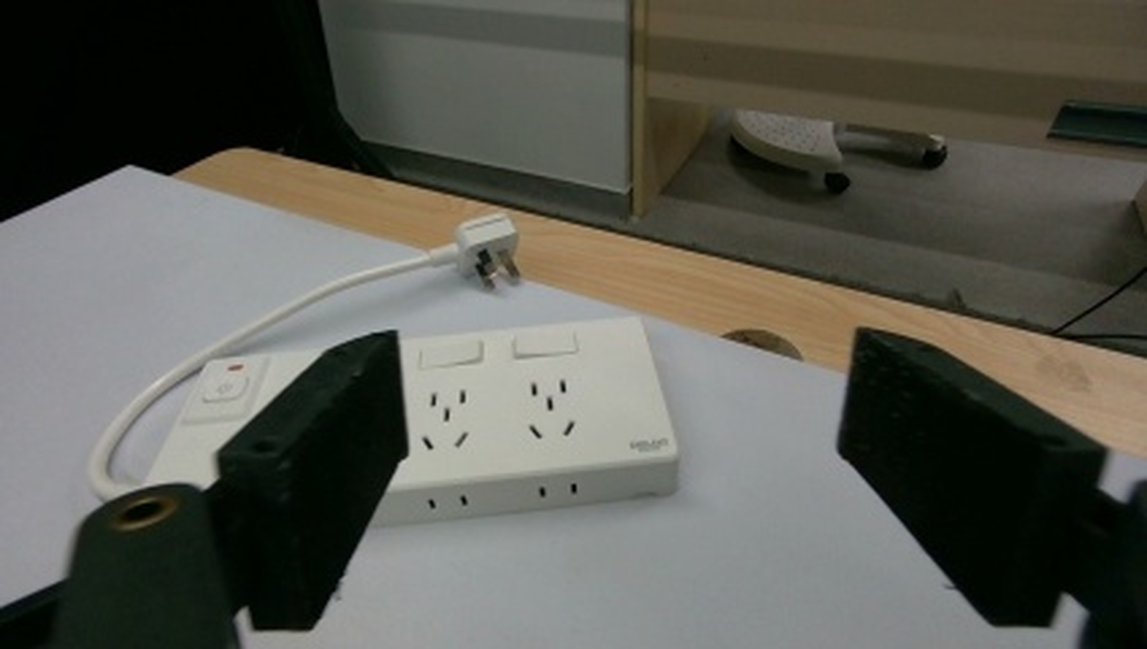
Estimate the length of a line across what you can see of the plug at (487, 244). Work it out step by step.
Actual span ≈ 3.9 cm
Edge pixels: (484, 218), (492, 285)
Apparent span = √((492 − 484)² + (285 − 218)²) = 67 px
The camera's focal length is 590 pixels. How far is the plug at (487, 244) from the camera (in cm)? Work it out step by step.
Depth = focal length × actual span / apparent span = 590 × 3.9 / 67 = 34.3 cm
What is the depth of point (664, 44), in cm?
124.1
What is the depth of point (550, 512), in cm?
23.7
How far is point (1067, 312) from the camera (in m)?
1.211
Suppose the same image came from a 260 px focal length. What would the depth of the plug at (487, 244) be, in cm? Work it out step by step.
Depth = focal length × actual span / apparent span = 260 × 3.9 / 67 = 15.1 cm
